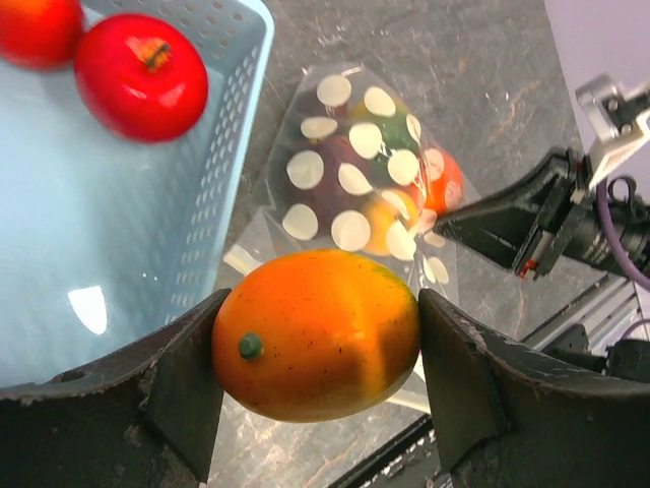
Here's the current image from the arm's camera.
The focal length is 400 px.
Q1. Tell me the distance from the viewpoint to the surface at (485,308).
A1. 489 millimetres

Q2. Please identify which of the surface at (94,322) and the surface at (438,371) is nearest the camera.
A2. The surface at (438,371)

Q3. Depth of the surface at (297,404) from the viewer?
A3. 104 millimetres

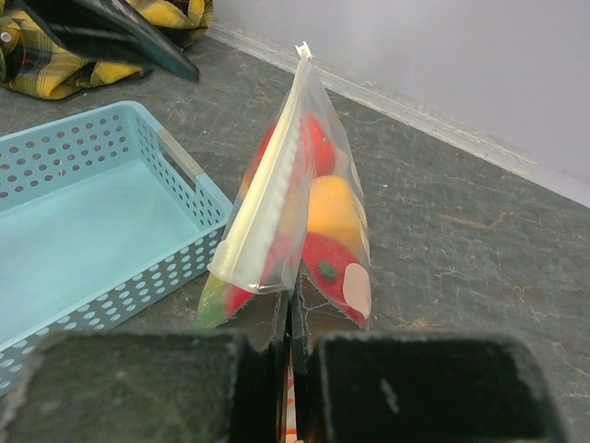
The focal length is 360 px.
Q4. Tell me the distance from the viewpoint to the surface at (280,141).
A4. 137 millimetres

Q5. Please identify which of the surface at (289,177) and the surface at (463,233) is nearest the camera.
A5. The surface at (289,177)

Q6. Depth of the surface at (123,189) from the viewer?
A6. 433 millimetres

